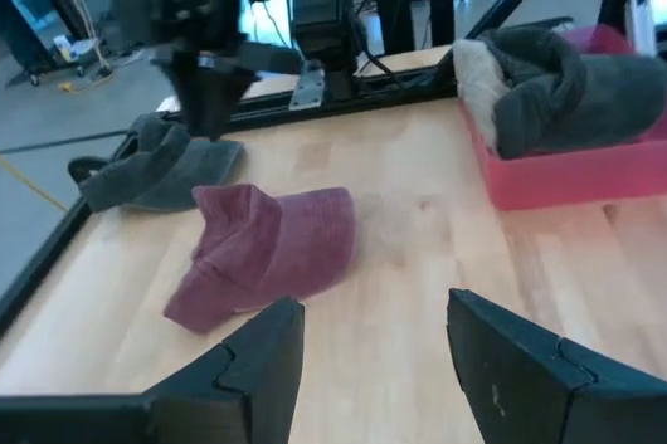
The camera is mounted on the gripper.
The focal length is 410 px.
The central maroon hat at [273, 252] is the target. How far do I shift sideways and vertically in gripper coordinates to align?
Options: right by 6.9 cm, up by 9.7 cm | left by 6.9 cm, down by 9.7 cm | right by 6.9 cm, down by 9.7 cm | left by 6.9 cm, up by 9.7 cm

left by 6.9 cm, down by 9.7 cm

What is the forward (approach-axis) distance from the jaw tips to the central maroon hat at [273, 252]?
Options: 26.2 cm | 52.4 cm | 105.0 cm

26.2 cm

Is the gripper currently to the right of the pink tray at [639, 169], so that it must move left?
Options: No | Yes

No

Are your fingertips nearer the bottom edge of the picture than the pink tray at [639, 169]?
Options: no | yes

yes

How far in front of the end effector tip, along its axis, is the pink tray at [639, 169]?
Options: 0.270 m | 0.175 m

0.270 m

